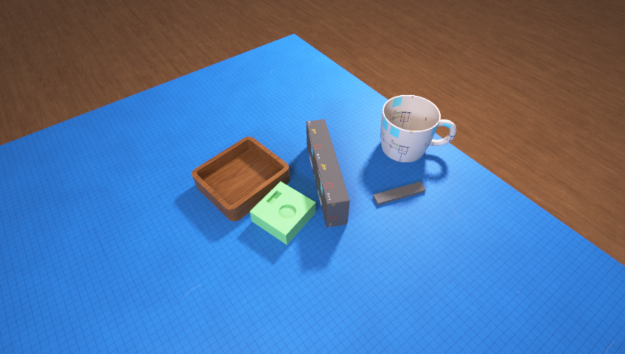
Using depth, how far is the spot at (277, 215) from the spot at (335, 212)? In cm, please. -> 7.9 cm
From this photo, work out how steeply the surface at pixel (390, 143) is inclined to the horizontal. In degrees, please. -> 84 deg
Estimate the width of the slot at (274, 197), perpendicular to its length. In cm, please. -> 1.0 cm
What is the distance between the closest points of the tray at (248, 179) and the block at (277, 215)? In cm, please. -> 0.5 cm
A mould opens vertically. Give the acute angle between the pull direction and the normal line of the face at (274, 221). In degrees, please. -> 1 deg
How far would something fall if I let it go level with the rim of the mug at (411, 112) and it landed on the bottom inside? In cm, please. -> 6.6 cm
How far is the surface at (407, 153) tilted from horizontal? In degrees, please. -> 82 deg
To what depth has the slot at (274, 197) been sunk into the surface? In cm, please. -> 0.7 cm
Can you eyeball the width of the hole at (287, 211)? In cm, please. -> 2.4 cm
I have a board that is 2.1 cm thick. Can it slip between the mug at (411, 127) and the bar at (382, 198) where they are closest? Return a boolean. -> true
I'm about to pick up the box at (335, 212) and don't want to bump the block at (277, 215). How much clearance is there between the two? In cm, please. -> 0.9 cm
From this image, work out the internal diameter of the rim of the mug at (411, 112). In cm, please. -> 8.3 cm
